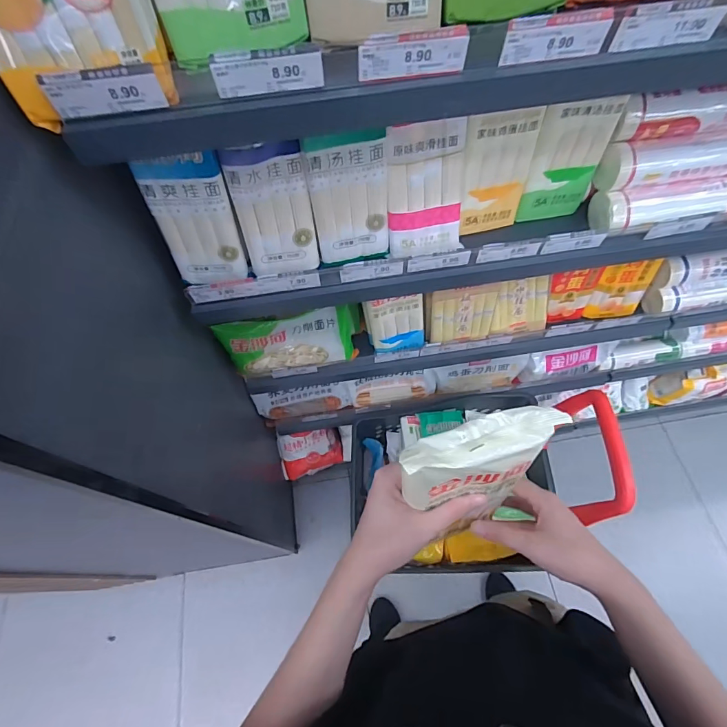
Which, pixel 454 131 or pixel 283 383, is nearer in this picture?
pixel 454 131

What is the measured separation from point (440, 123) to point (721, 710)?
649 millimetres

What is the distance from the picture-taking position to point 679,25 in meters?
0.41

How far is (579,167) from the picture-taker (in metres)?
0.66

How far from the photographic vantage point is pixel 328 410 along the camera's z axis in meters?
1.18

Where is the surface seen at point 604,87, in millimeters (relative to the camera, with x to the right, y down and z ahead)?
(329, -378, 572)

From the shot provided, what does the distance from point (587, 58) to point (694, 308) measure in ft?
2.60

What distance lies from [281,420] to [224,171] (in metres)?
0.79

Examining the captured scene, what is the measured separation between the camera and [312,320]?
87.0cm

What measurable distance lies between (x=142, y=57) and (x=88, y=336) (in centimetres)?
28.0

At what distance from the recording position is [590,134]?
0.61 metres

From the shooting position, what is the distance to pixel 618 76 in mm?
565

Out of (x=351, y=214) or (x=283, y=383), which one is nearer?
(x=351, y=214)

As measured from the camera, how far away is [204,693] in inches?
55.39

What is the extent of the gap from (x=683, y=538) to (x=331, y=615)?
1.77 meters

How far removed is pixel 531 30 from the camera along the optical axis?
392 millimetres

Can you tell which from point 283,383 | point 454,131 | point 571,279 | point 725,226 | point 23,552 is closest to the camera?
point 454,131

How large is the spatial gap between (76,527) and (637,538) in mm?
2054

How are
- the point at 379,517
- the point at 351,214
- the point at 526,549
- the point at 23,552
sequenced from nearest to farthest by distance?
1. the point at 379,517
2. the point at 526,549
3. the point at 351,214
4. the point at 23,552

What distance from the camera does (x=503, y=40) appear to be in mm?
396

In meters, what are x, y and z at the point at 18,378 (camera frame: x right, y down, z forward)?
(-0.304, 0.013, 0.369)

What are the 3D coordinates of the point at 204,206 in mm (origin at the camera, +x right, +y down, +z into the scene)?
(-217, -215, 573)

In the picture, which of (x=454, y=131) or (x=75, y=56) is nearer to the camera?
(x=75, y=56)
